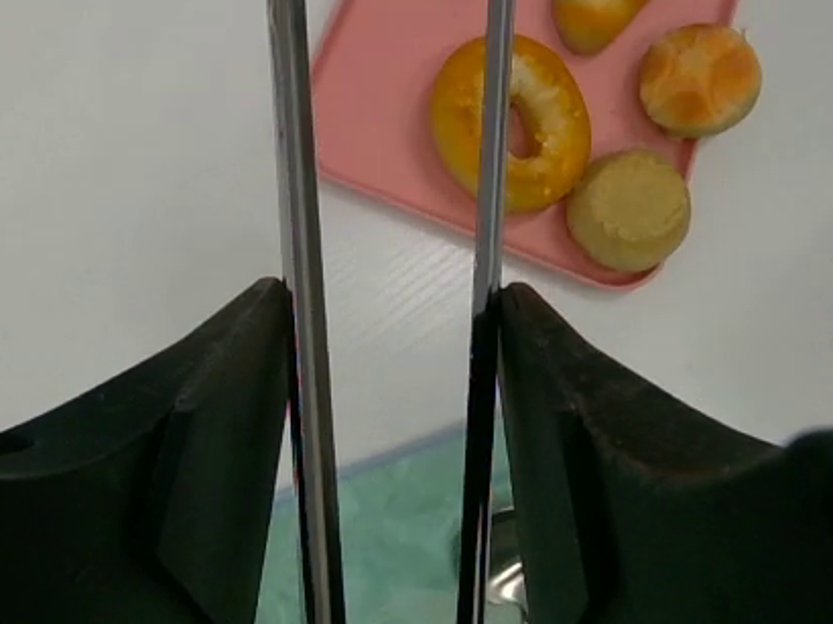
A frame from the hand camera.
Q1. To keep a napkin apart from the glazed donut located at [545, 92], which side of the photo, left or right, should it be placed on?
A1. Left.

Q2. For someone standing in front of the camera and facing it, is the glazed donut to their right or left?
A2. Left.

